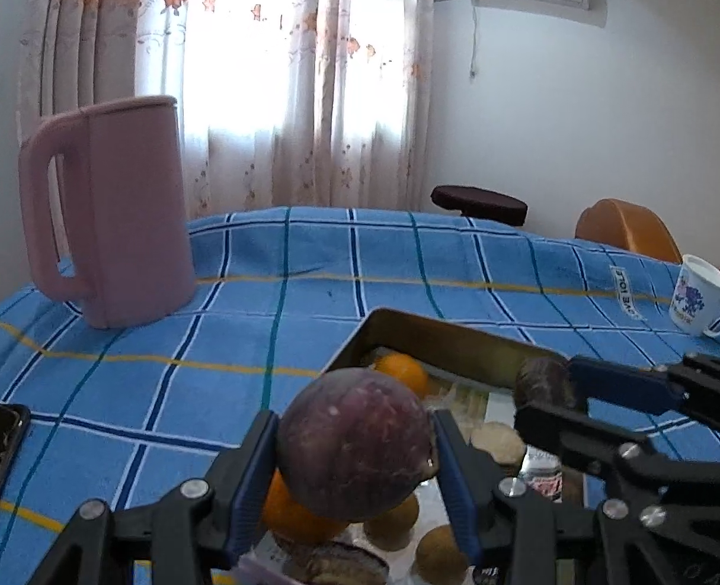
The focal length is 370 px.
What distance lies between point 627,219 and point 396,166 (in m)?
1.34

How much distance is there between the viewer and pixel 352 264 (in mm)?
408

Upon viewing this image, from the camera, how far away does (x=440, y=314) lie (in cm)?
35.2

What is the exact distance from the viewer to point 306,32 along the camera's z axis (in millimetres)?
1103

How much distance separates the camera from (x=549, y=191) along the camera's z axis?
2.22 meters

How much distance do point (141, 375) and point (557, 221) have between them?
8.566 feet

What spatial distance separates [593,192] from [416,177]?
1.26m

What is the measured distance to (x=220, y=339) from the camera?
0.28 metres

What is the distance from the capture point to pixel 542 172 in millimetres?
2193

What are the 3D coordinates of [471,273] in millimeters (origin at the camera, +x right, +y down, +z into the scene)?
(132, -23, 415)

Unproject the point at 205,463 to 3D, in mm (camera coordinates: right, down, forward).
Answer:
(-87, 94, 173)

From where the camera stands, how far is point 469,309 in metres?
0.36

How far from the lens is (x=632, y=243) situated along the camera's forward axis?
1.10 m

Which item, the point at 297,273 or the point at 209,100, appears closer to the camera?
the point at 297,273

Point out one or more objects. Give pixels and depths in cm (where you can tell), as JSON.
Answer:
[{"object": "large purple passion fruit", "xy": [355, 449], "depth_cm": 8.8}, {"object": "stool", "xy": [479, 202], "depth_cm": 195.5}, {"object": "metal tin tray", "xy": [422, 330], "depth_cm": 25.9}, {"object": "pink pitcher", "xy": [109, 211], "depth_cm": 25.5}, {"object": "white floral mug", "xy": [697, 295]}]

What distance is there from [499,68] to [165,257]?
8.504ft

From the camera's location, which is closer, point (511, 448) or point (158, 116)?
point (511, 448)

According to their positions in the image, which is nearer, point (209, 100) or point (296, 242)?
point (296, 242)
